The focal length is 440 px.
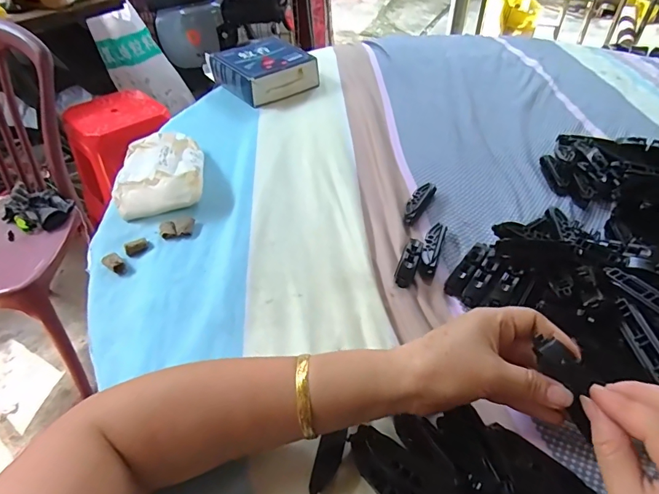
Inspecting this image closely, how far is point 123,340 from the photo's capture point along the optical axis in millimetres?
412

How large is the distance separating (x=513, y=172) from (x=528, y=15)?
6.962 feet

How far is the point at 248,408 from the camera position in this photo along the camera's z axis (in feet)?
0.918

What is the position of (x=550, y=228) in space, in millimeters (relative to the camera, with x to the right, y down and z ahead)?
(243, -21, 480)

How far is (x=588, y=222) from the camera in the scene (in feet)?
1.683

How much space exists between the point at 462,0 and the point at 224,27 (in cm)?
127.3

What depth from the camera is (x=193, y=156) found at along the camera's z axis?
0.579 metres

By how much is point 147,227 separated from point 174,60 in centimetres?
214.1

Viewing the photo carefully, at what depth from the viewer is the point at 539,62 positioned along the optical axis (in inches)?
34.41

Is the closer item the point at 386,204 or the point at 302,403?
the point at 302,403

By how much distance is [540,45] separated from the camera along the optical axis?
95.7cm

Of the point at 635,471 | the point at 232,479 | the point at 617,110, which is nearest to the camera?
the point at 635,471

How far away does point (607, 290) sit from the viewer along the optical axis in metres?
0.381

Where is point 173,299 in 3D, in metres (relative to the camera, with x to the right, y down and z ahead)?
(-0.156, 0.053, 0.437)

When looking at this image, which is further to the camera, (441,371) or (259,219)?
(259,219)

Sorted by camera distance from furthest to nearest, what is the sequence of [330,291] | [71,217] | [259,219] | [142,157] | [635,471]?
[71,217] → [142,157] → [259,219] → [330,291] → [635,471]

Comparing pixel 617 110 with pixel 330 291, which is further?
pixel 617 110

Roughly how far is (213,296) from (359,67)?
594 mm

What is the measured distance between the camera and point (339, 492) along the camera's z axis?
0.309m

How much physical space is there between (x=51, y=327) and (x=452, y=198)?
1.112 metres

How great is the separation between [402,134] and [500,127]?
0.158 m

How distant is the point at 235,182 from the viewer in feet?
1.910

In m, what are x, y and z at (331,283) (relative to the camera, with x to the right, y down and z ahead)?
(0.002, 0.037, 0.444)
